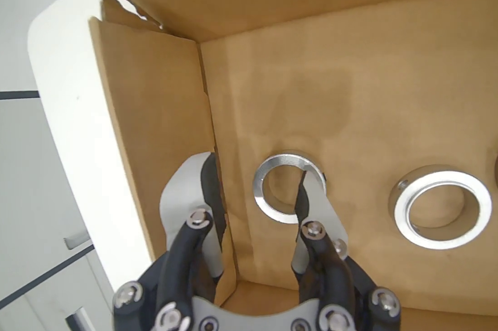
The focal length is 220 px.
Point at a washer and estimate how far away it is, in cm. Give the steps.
Location: (471, 221)
Endpoints: (392, 188), (484, 226)
Size in pixels = sqrt((484 - 392)^2 + (226 - 188)^2) = 100 px
Physical size: about 5.2 cm
Distance from the camera = focal length * physical size / size in pixels = 220 * 5.2 / 100 = 11.4 cm
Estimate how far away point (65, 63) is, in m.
0.202
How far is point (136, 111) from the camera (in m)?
0.116
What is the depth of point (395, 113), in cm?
12.1
